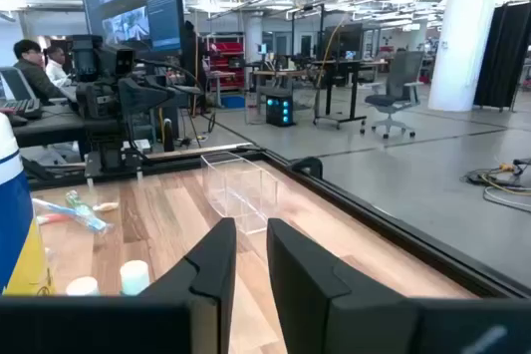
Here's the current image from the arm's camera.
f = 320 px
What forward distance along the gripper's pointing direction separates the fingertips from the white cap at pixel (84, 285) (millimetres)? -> 104 millimetres
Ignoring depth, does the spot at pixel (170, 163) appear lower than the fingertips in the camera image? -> no
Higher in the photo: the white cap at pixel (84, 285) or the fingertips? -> the fingertips
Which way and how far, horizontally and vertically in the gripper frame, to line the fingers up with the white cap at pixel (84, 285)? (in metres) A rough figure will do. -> 0.11 metres left / 0.11 metres down
